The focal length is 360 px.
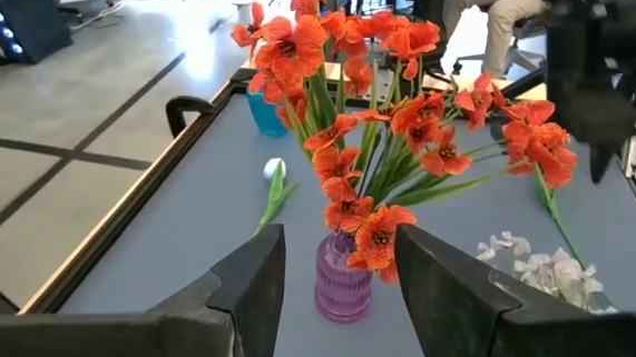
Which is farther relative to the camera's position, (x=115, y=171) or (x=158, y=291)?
(x=115, y=171)

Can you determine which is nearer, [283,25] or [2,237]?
[283,25]

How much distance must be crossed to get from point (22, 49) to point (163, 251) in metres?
3.27

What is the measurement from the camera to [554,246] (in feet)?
1.62

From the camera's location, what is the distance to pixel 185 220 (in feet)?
1.73

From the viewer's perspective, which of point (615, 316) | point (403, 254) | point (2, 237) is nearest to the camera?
point (615, 316)

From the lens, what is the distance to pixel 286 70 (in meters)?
0.20

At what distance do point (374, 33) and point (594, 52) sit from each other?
30.3cm

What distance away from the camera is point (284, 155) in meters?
0.64

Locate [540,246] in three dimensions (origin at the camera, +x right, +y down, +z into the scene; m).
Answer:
(0.300, 0.092, 0.493)

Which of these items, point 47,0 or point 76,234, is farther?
point 47,0

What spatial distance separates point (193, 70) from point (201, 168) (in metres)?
2.39

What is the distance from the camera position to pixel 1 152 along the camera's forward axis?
77.18 inches

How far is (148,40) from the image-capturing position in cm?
314.7

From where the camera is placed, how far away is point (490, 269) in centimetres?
7.5

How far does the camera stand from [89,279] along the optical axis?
0.45 meters

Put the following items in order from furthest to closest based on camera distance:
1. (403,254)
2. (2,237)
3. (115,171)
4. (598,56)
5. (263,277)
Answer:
(115,171), (2,237), (598,56), (403,254), (263,277)

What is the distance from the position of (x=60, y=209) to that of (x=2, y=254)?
27.9cm

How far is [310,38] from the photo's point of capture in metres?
0.19

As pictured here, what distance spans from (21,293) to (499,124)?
1.69 meters

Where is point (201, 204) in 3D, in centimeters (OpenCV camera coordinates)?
(-18.1, 4.0, 55.1)

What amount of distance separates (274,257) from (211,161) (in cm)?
57.1

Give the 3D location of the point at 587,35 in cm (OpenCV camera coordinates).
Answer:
(28.2, -15.0, 38.3)
